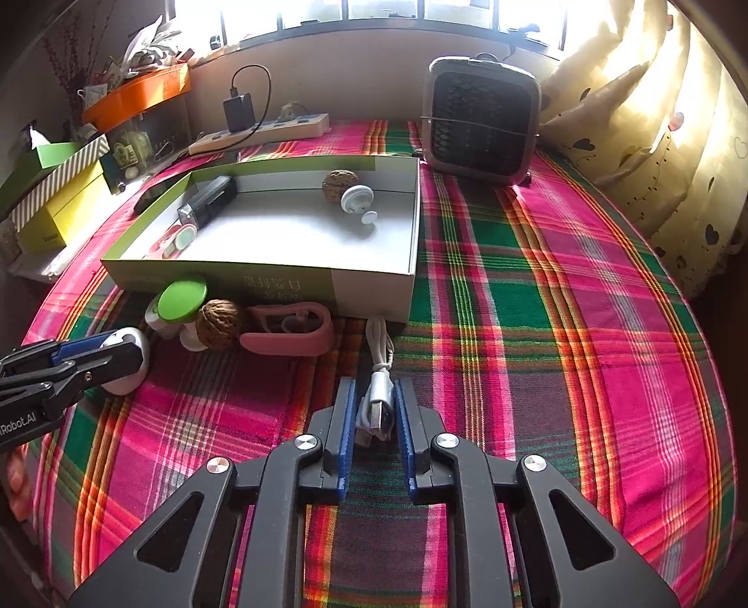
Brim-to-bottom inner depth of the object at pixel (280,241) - 3.4 centimeters
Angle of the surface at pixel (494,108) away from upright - 7 deg
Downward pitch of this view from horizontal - 49 deg
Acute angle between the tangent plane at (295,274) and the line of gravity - 3 deg
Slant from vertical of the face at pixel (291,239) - 89 deg
